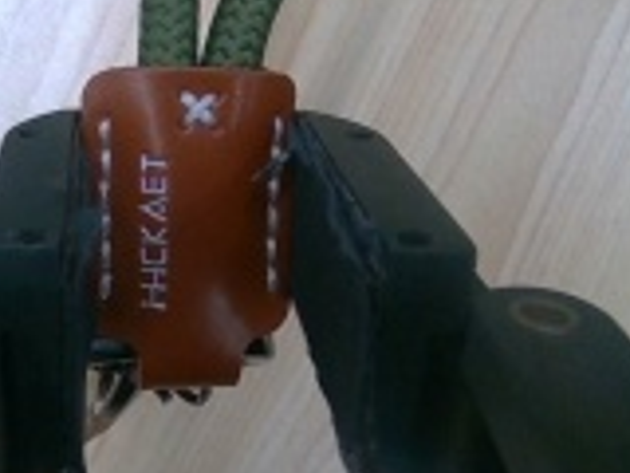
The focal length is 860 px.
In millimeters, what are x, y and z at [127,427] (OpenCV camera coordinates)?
(-45, 46, 203)

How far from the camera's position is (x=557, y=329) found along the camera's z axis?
0.081 meters

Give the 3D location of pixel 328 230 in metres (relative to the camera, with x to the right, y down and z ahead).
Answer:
(0.001, -0.001, 0.089)

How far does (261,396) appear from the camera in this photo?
0.686ft

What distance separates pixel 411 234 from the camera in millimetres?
82

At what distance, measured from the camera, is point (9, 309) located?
2.94 inches

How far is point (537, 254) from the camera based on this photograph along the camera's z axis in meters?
0.223

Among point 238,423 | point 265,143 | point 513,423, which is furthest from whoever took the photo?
point 238,423

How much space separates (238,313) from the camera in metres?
0.093

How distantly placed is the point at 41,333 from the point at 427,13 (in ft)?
0.529

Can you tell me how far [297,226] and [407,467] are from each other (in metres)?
0.028

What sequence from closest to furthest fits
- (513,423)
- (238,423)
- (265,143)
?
(513,423) → (265,143) → (238,423)

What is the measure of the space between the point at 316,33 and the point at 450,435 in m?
0.142

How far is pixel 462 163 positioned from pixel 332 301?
0.136 meters

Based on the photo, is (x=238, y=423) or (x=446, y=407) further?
(x=238, y=423)

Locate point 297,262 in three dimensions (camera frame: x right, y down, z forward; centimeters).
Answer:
(-0.2, 0.3, 9.7)

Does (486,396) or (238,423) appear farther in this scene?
(238,423)

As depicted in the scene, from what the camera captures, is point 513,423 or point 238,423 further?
point 238,423

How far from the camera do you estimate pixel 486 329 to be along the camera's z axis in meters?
0.080

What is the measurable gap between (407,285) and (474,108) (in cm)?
14.6

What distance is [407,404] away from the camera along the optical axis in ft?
0.274

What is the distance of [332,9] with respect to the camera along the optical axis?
210 millimetres
